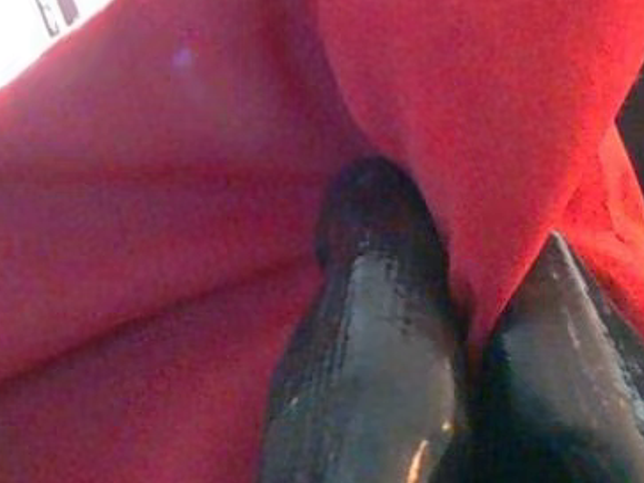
**Question:** Find the distance between pixel (125, 50) and the camera. Give it in cm.
**Answer:** 9.6cm.

**Question:** Camera-wise, pixel (607, 52) or pixel (43, 212), which is closer?
**Answer:** Pixel (607, 52).

**Question:** Tell me how far into the scene pixel (86, 379) sits, measured from the camera. Give it in cm.
**Answer:** 10.9cm.

**Question:** Depth estimate for pixel (632, 9), please. Give it in cm.
**Answer:** 6.3cm.

**Question:** How far would I have to move to get from pixel (43, 212) to pixel (20, 110) in a straight line? Give it in cm.
**Answer:** 1.5cm.

**Question:** Can you tell how far pixel (132, 80) is from the camera? Give it in cm.
**Answer:** 9.7cm.

